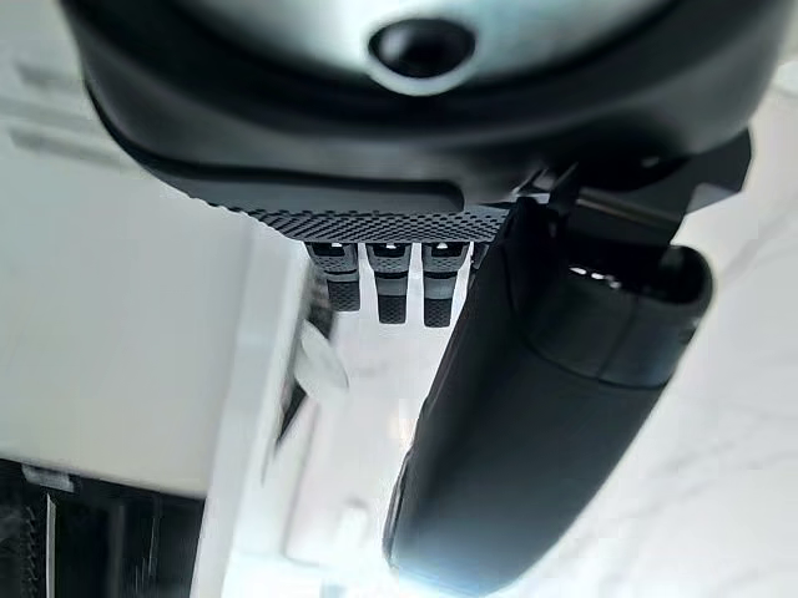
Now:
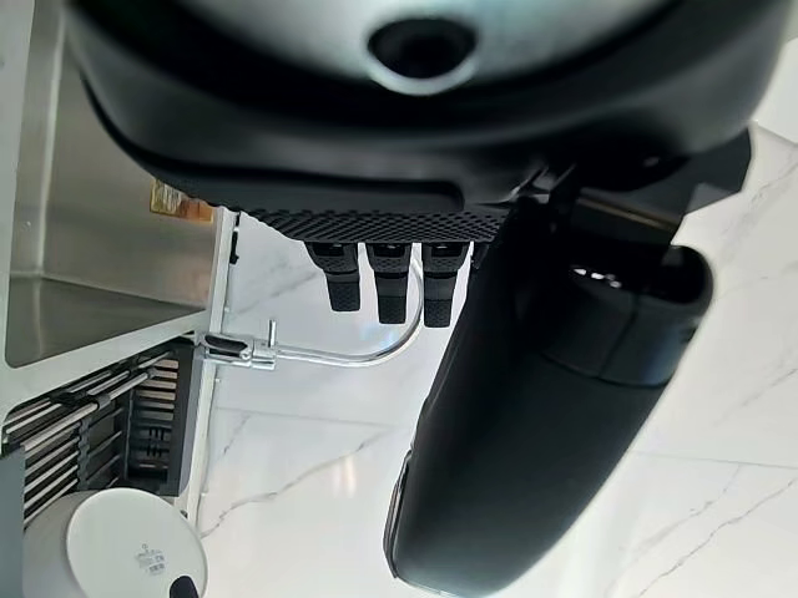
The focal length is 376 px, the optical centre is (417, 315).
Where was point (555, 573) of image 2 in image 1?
hidden
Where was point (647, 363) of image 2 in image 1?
on the gripper
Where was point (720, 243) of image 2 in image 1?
[761, 220]
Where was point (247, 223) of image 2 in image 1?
hidden
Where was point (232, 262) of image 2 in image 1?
hidden
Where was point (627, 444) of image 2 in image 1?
on the gripper
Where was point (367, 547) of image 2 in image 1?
hidden
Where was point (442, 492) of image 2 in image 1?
on the gripper
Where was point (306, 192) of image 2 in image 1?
on the gripper
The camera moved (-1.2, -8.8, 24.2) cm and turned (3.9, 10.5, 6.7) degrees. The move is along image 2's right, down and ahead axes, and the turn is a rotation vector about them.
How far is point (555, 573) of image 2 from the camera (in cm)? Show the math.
Same point in image 1: hidden, so can't triangulate
Estimated depth ≈ 75.4 cm
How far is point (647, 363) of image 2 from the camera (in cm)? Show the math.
Same point in image 1: it moves with the camera, so can't triangulate
Estimated depth ≈ 5.4 cm
